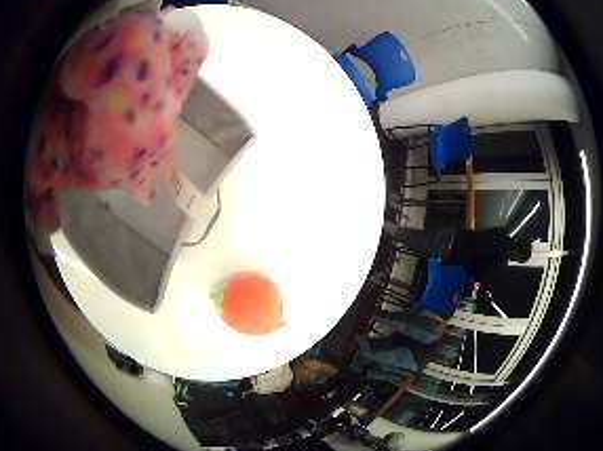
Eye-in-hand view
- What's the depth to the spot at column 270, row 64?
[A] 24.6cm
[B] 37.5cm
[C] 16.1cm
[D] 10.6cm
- [A] 24.6cm
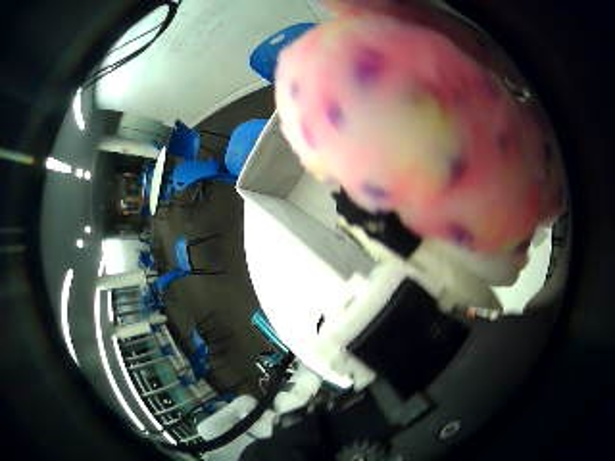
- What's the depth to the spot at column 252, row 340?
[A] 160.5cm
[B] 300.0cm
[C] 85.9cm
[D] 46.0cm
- [A] 160.5cm
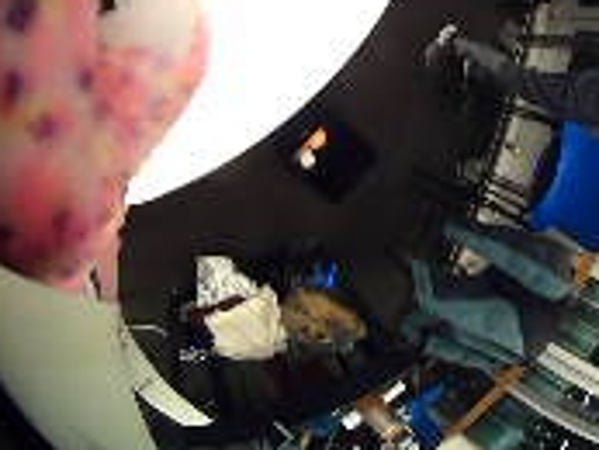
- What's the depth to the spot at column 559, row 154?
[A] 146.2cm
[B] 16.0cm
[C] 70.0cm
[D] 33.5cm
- [C] 70.0cm
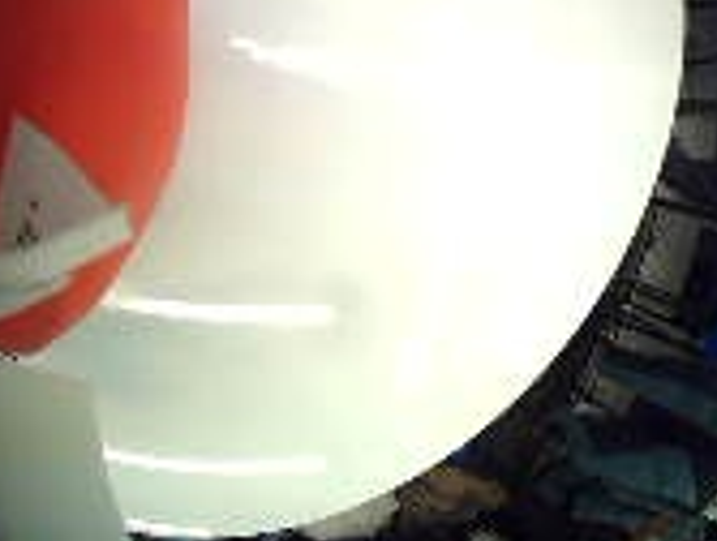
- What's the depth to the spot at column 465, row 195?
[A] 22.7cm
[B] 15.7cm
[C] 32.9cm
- [B] 15.7cm
